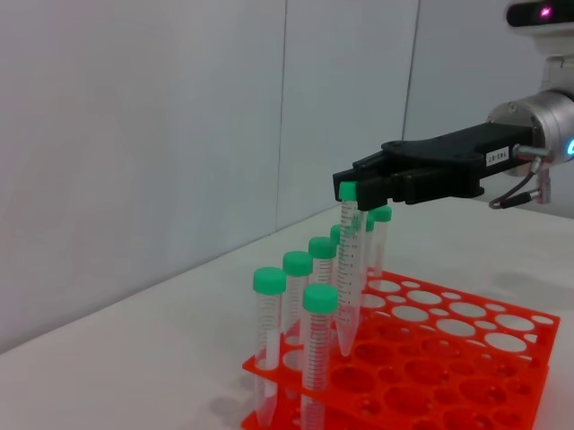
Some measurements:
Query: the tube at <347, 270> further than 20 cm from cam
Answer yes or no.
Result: Yes
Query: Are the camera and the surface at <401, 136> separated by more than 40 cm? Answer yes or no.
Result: Yes
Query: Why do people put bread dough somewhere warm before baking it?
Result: Warmth helps the yeast make the dough rise.
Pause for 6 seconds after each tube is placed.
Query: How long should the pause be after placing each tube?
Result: The pause should be 6 seconds.
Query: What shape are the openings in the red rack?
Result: Round
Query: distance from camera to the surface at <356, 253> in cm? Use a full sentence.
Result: From the look of it, the surface at <356, 253> is 38.1 cm from the camera.
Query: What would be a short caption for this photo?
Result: Robot gripper handling a capped tube
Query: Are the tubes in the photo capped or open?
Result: The tubes are capped.
